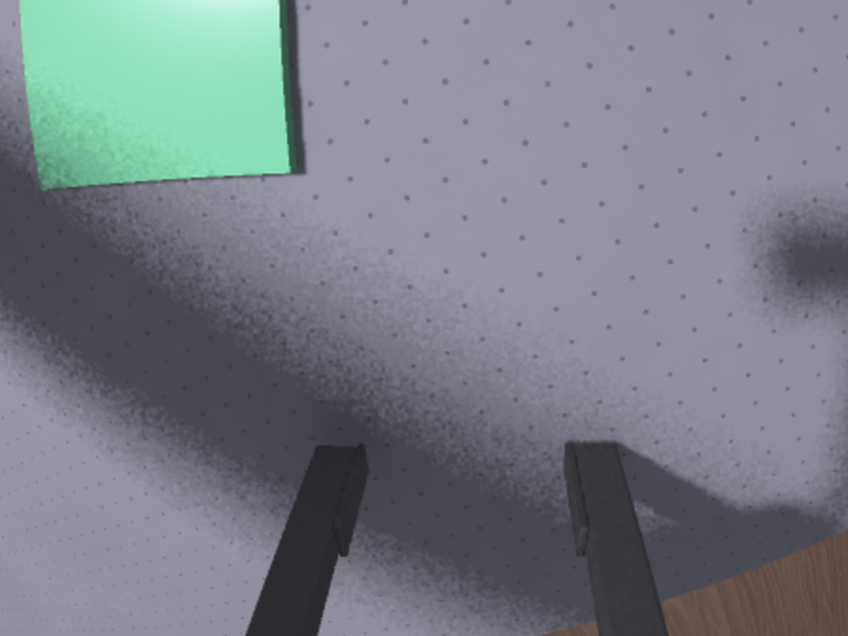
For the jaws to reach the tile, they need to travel 3 inches to the left, 5 inches up and 0 inches forward.
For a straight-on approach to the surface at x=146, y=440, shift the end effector 5 inches to the left and 0 inches down.
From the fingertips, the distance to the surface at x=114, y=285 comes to 5 inches.
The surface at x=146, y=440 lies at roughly 7 inches from the camera.
